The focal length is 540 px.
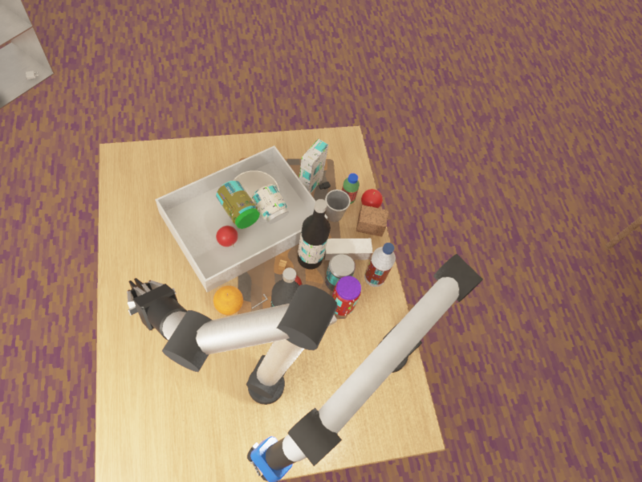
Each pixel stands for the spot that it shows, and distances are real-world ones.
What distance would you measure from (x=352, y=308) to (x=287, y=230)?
0.319 meters

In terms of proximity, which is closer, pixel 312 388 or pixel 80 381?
pixel 312 388

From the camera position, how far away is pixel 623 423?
2143 mm

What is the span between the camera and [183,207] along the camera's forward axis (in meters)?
1.624

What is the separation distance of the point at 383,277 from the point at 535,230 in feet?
4.337

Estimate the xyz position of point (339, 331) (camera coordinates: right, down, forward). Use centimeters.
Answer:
(5.3, 25.2, 149.7)

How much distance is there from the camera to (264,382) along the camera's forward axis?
4.111 feet

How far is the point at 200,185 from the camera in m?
1.608

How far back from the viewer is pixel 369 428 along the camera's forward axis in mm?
1382

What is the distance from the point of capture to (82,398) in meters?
1.969

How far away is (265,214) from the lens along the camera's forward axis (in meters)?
1.533

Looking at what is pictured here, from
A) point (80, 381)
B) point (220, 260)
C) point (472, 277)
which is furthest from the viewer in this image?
point (80, 381)

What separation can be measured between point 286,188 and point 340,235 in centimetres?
23.2

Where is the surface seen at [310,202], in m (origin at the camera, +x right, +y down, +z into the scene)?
(-0.033, -0.116, 1.630)

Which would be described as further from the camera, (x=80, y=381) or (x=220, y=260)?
(x=80, y=381)

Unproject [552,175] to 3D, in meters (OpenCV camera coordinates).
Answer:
(1.165, -0.329, 2.703)

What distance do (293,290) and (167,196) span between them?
0.527 meters

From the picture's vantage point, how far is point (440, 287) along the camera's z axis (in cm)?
107.0

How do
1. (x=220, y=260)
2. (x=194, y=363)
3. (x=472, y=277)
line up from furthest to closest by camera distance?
1. (x=220, y=260)
2. (x=472, y=277)
3. (x=194, y=363)

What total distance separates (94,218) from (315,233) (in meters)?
1.332

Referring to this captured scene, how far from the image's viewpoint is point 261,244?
159.3 centimetres

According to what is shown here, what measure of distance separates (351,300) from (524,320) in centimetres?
120.6

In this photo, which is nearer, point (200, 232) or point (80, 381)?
point (200, 232)
